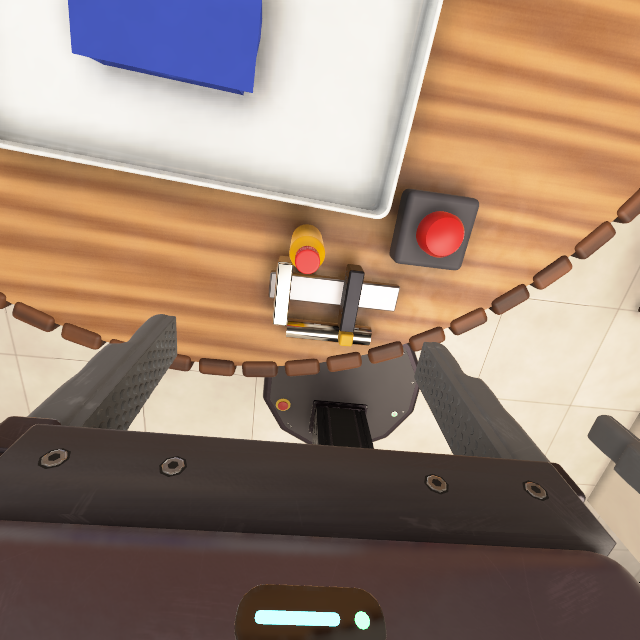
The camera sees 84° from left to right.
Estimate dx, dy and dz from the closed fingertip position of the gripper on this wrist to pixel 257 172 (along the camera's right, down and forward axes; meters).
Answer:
(-0.067, -0.192, 0.268)

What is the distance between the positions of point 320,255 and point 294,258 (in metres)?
0.03

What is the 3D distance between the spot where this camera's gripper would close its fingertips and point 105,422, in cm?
8.3

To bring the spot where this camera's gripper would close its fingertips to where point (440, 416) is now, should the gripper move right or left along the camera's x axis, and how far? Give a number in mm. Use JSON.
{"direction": "right", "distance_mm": 55}

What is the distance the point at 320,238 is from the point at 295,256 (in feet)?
0.20

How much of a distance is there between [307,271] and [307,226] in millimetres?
103

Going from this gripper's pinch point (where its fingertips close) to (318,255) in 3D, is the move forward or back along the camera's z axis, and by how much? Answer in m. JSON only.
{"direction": "forward", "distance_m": 0.198}

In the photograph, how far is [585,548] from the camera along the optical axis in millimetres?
63

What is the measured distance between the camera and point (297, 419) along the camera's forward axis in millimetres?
1183

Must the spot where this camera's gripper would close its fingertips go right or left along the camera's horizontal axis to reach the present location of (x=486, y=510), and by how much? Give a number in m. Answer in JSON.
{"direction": "right", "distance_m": 0.039}

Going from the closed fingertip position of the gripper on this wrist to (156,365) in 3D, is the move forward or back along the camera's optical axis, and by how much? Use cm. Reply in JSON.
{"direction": "back", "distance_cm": 2.8}

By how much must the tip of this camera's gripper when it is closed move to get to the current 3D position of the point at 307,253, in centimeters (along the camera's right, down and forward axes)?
(-0.4, -8.0, 19.3)

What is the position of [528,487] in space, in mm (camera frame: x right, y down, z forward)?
(42, 34, 72)

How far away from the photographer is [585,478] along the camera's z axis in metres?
1.72

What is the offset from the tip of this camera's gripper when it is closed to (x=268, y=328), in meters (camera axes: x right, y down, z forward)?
(-0.067, 0.000, 0.357)

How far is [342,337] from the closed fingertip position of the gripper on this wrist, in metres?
0.31

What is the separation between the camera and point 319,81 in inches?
15.61

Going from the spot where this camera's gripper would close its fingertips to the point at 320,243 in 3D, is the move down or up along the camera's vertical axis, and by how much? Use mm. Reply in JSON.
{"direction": "up", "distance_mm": 96}

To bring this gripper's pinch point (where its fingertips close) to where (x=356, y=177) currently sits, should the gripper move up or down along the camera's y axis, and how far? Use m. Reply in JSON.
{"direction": "up", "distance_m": 0.189}

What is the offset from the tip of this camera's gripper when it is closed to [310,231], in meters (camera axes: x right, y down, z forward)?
(-0.002, -0.116, 0.249)
